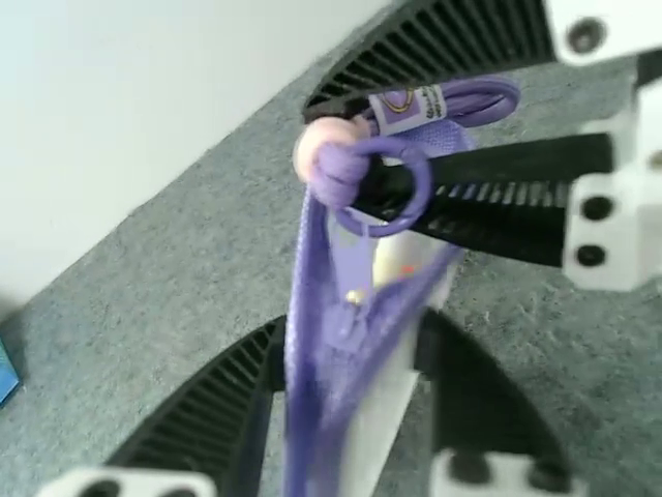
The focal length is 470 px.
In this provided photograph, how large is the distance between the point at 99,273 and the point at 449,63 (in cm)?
45.1

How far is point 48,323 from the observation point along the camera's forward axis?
0.464 metres

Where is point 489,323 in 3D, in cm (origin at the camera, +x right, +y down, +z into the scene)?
(9.3, 4.6, 28.2)

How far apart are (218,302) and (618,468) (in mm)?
291

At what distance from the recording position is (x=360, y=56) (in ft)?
0.386

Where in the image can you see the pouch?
(347,362)

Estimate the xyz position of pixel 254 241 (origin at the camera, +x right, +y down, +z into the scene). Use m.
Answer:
(-0.069, -0.005, 0.403)

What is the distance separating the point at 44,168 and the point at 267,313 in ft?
1.041

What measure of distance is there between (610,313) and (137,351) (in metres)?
0.354

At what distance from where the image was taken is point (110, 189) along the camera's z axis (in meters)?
0.534

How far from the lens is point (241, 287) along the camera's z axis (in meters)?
0.385

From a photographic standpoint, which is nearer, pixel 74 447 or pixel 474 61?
pixel 474 61

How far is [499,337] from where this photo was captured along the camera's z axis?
0.277 m

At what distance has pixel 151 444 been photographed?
8.6cm

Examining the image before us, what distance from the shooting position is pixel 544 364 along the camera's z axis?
261 millimetres

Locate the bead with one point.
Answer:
[309, 141]

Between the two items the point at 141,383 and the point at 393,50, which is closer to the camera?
the point at 393,50

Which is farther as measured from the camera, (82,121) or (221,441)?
(82,121)

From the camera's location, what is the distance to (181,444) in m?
0.086
